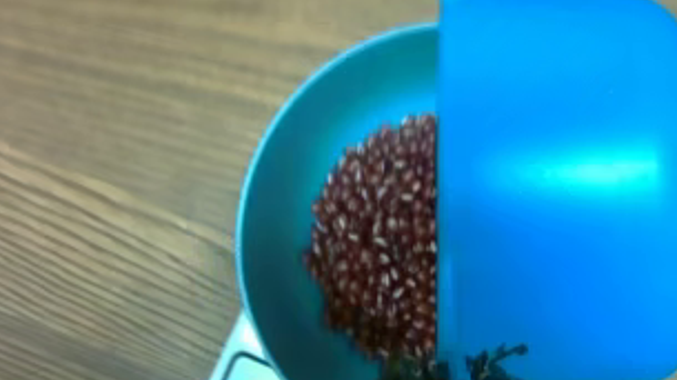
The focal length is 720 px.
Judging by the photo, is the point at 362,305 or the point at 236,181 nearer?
the point at 362,305

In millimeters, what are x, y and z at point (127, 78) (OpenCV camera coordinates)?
(-107, -58, 394)

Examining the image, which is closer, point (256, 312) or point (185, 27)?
point (256, 312)

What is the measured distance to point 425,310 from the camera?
1.020 ft

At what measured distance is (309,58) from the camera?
389mm

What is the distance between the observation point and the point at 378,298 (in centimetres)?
31.7

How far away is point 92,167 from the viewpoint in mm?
389

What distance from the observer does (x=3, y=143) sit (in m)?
0.393

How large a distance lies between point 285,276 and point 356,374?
51 mm

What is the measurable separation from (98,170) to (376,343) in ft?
0.559

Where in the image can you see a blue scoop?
[584, 183]

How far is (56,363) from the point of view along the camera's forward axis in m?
0.378

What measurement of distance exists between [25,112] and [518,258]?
349 millimetres

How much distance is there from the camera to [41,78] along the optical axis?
0.397 meters

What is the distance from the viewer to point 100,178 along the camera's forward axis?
15.27 inches

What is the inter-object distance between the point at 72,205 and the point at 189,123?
0.069 m

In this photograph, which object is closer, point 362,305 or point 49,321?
point 362,305

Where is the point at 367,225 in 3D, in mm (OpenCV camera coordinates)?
(14, 15, 320)
